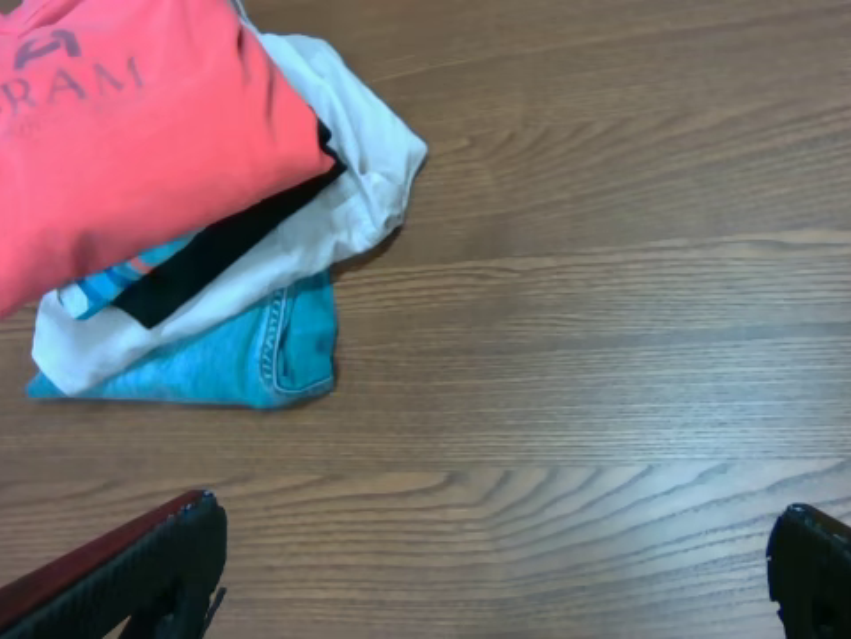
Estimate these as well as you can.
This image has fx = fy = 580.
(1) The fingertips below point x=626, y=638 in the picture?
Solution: No.
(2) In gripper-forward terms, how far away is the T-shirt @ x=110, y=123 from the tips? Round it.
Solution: 27 centimetres.
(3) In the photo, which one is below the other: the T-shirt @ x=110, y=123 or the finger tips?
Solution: The finger tips.
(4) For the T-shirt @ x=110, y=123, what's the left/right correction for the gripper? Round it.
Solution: Left: 22 centimetres.
